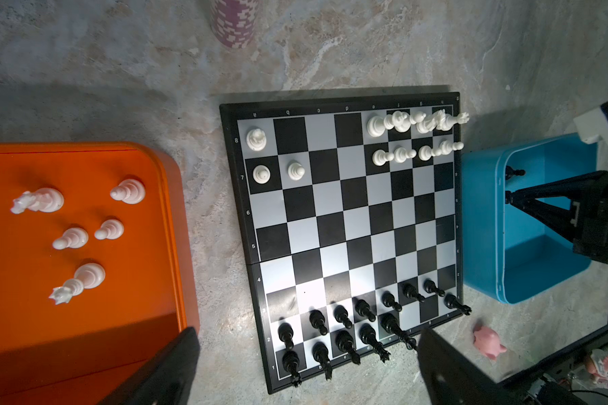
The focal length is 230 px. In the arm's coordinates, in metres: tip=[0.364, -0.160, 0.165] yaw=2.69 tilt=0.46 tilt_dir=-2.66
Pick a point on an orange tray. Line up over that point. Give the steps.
Orange tray: pixel (59, 349)
Going straight down, the gripper lands at: (265, 247)
Error right in the picture: about -0.176 m
Error up in the picture: about -0.072 m
Picture right, in the arm's axes = (cos(yaw), sin(yaw)) = (cos(2.69), sin(2.69)) = (-0.900, 0.436)
Picture up, in the arm's axes = (-sin(yaw), cos(yaw)) = (-0.436, -0.900)
Move = error right * picture right + error up * picture up = -0.176 * (-0.900, 0.436) + (-0.072) * (-0.436, -0.900) = (0.190, -0.012) m
Target = tip + move = (0.364, -0.160) + (0.190, -0.012) = (0.554, -0.172) m
Length of the move = sqrt(0.190^2 + (-0.012)^2) = 0.190 m
Lined up already (within 0.02 m)? 0.190 >= 0.02, so no
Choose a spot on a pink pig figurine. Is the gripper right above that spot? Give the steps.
Pink pig figurine: pixel (487, 339)
Going straight down, the gripper lands at: (265, 247)
Error right in the picture: about 0.328 m
Error up in the picture: about -0.160 m
Picture right, in the arm's axes = (cos(yaw), sin(yaw)) = (cos(2.69), sin(2.69)) = (-0.900, 0.436)
Picture up, in the arm's axes = (-sin(yaw), cos(yaw)) = (-0.436, -0.900)
Move = error right * picture right + error up * picture up = 0.328 * (-0.900, 0.436) + (-0.160) * (-0.436, -0.900) = (-0.225, 0.287) m
Target = tip + move = (0.364, -0.160) + (-0.225, 0.287) = (0.139, 0.127) m
Length of the move = sqrt((-0.225)^2 + 0.287^2) = 0.365 m
Lined up (within 0.02 m)? 0.365 >= 0.02, so no
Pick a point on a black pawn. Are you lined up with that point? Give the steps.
Black pawn: pixel (317, 319)
Going straight down, the gripper lands at: (265, 247)
Error right in the picture: about 0.054 m
Error up in the picture: about -0.077 m
Picture right, in the arm's axes = (cos(yaw), sin(yaw)) = (cos(2.69), sin(2.69)) = (-0.900, 0.436)
Picture up, in the arm's axes = (-sin(yaw), cos(yaw)) = (-0.436, -0.900)
Move = error right * picture right + error up * picture up = 0.054 * (-0.900, 0.436) + (-0.077) * (-0.436, -0.900) = (-0.015, 0.093) m
Target = tip + move = (0.364, -0.160) + (-0.015, 0.093) = (0.349, -0.067) m
Length of the move = sqrt((-0.015)^2 + 0.093^2) = 0.094 m
Lined up (within 0.02 m)? 0.094 >= 0.02, so no
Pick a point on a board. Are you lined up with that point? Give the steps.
Board: pixel (351, 231)
Going straight down, the gripper lands at: (265, 247)
Error right in the picture: about 0.096 m
Error up in the picture: about 0.009 m
Picture right, in the arm's axes = (cos(yaw), sin(yaw)) = (cos(2.69), sin(2.69)) = (-0.900, 0.436)
Picture up, in the arm's axes = (-sin(yaw), cos(yaw)) = (-0.436, -0.900)
Move = error right * picture right + error up * picture up = 0.096 * (-0.900, 0.436) + 0.009 * (-0.436, -0.900) = (-0.090, 0.034) m
Target = tip + move = (0.364, -0.160) + (-0.090, 0.034) = (0.274, -0.126) m
Length of the move = sqrt((-0.090)^2 + 0.034^2) = 0.096 m
Lined up (within 0.02 m)? 0.096 >= 0.02, so no
